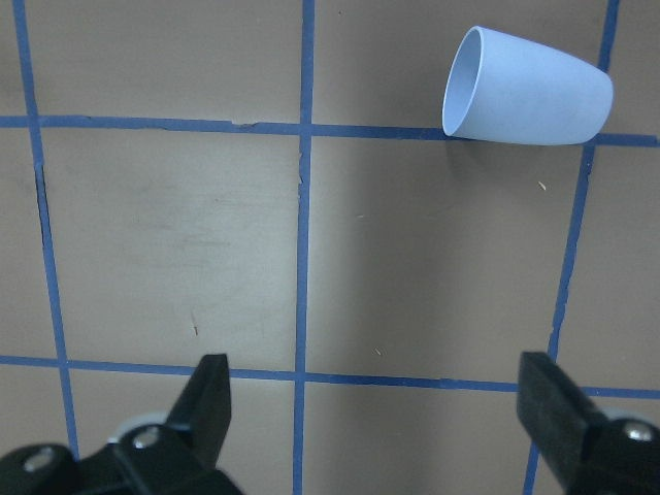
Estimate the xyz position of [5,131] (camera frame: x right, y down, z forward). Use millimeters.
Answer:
(-293, -101, 423)

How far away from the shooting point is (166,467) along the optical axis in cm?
8.9

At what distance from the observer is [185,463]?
0.089 meters

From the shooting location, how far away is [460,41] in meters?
0.388

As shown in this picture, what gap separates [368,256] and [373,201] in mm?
50

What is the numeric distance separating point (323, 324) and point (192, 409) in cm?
34.9

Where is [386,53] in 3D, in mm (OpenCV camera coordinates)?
(39, -157, 393)

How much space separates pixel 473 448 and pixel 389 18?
0.411m

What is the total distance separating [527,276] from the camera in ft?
1.434

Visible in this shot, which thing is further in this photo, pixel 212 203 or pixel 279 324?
pixel 279 324

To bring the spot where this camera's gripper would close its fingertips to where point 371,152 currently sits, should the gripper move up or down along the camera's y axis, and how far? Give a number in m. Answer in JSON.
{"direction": "up", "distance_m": 0.119}

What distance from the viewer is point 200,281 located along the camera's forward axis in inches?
17.81

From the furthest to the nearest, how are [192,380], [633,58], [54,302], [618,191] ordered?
[54,302]
[618,191]
[633,58]
[192,380]

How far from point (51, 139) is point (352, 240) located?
28.0 cm

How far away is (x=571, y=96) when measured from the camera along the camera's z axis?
335 mm

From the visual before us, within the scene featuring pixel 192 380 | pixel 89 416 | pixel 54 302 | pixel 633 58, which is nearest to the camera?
pixel 192 380

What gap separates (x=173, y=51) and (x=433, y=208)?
25.6 centimetres

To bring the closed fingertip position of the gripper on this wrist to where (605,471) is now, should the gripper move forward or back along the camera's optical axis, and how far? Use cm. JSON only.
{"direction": "back", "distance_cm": 7.5}

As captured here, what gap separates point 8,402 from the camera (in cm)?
49.7

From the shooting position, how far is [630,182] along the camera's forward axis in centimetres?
41.1

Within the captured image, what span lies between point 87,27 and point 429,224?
0.332 meters

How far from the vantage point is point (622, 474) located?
0.084 meters

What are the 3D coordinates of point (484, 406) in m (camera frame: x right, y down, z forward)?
(0.143, 0.159, 0.474)

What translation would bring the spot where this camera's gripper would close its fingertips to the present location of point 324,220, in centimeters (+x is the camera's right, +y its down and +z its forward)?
(-2.4, -6.1, 27.2)

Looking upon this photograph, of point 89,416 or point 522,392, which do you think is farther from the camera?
point 89,416

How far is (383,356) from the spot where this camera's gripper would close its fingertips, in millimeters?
314

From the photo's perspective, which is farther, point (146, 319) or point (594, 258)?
point (146, 319)
